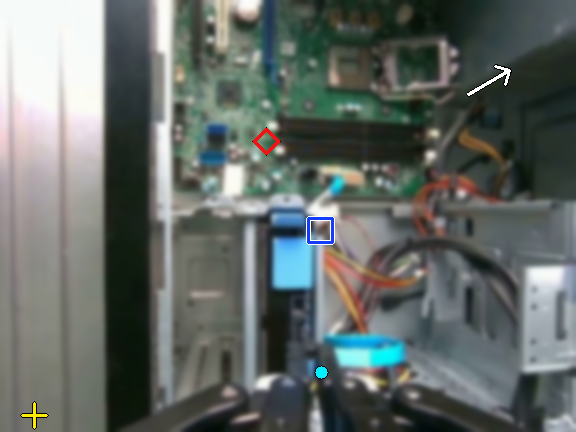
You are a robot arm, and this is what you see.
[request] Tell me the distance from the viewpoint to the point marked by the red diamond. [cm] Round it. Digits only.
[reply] 32
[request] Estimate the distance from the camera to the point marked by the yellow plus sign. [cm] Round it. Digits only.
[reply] 31
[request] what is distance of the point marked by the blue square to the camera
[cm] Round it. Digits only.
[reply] 33
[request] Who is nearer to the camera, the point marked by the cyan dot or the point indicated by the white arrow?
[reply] point marked by the cyan dot
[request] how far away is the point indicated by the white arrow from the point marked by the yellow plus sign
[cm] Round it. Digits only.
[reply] 49
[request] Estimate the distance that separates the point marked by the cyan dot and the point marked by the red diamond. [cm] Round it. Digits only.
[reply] 23
